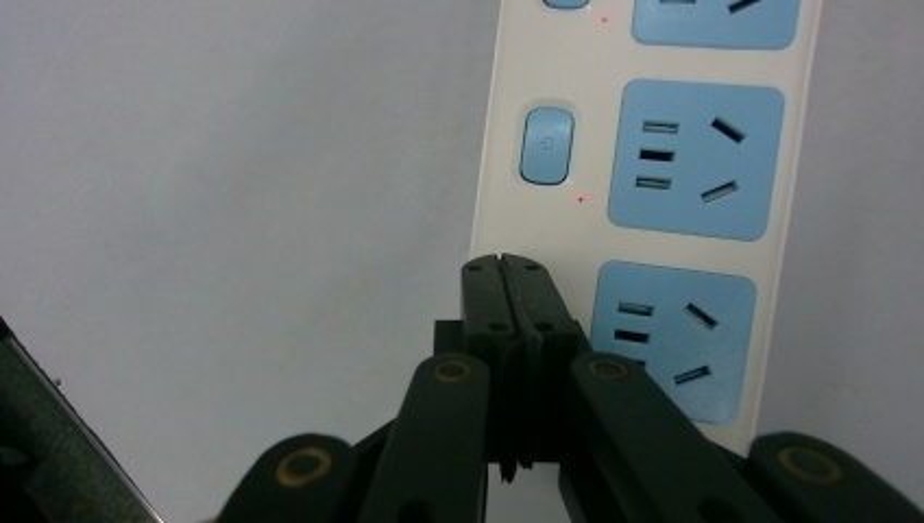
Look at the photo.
[INFO] the blue switch button at (543, 160) span across: 0.011 metres
[INFO] the blue switch button at (543, 160) overall length: 0.019 metres
[INFO] depth of the blue switch button at (543, 160): 0.114 metres
